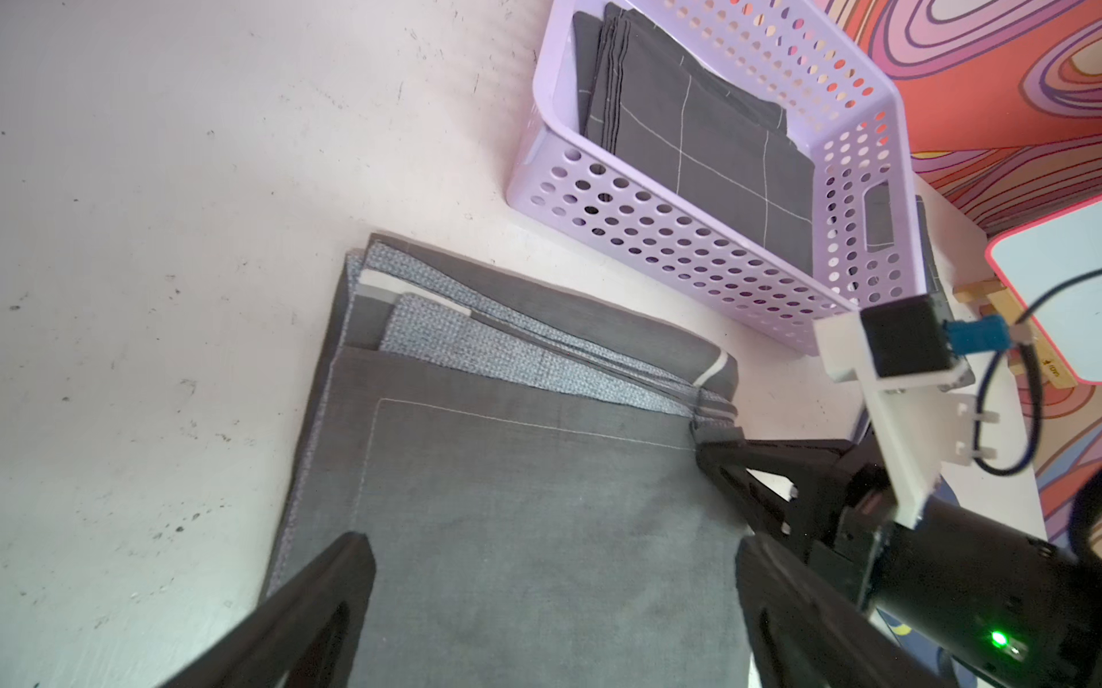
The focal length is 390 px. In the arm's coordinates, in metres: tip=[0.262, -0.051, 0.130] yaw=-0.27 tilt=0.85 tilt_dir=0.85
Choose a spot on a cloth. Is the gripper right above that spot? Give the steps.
Cloth: pixel (553, 531)
Where the gripper would land: (457, 507)
Offset right in the picture ~ 0.050 m
Offset up in the picture ~ -0.013 m
Picture right, in the arm's axes = (cos(yaw), sin(yaw)) = (cos(-0.27), sin(-0.27)) = (0.964, -0.267)
Picture up, in the arm's axes = (-sin(yaw), cos(yaw)) = (0.267, 0.964)
Move = offset right * picture right + offset up * picture up = 0.050 * (0.964, -0.267) + (-0.013) * (0.267, 0.964) = (0.045, -0.026) m
Goal = tip + move = (0.262, -0.051) + (0.045, -0.026) = (0.307, -0.077) m
Distance to move = sqrt(0.045**2 + (-0.026)**2) = 0.052 m
Lined up (within 0.02 m)? 0.052 >= 0.02, so no
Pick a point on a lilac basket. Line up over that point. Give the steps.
Lilac basket: pixel (775, 46)
Where the gripper would land: (457, 507)
Offset right in the picture ~ 0.253 m
Offset up in the picture ~ 0.355 m
Picture right, in the arm's axes = (cos(yaw), sin(yaw)) = (cos(-0.27), sin(-0.27)) = (0.964, -0.267)
Picture up, in the arm's axes = (-sin(yaw), cos(yaw)) = (0.267, 0.964)
Move = offset right * picture right + offset up * picture up = 0.253 * (0.964, -0.267) + 0.355 * (0.267, 0.964) = (0.339, 0.275) m
Goal = tip + move = (0.262, -0.051) + (0.339, 0.275) = (0.601, 0.224) m
Distance to move = sqrt(0.339**2 + 0.275**2) = 0.437 m
Lined up already (within 0.02 m)? 0.437 >= 0.02, so no
